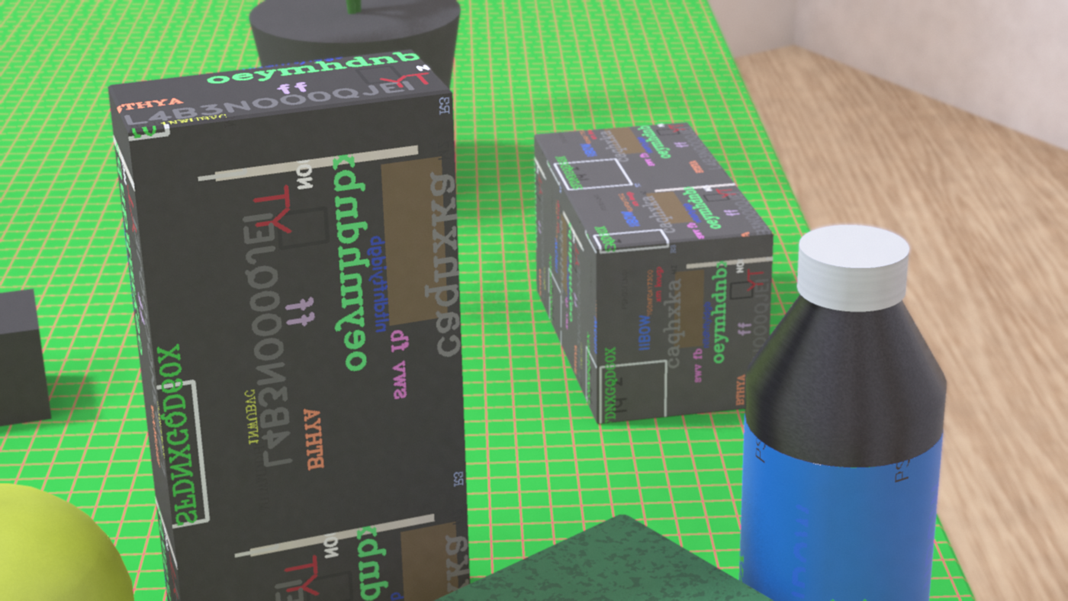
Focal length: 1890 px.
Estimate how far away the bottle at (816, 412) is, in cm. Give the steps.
Physical size ≈ 5.5 cm
Edge pixels: (745, 409), (943, 418)
Size in the image = sqrt((943 - 745)^2 + (418 - 409)^2) = 198 px
Depth = focal length * physical size / size in the image = 1890 * 5.5 / 198 = 52.5 cm
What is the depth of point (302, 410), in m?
0.534
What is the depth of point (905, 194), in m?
3.386
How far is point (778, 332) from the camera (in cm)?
53.4
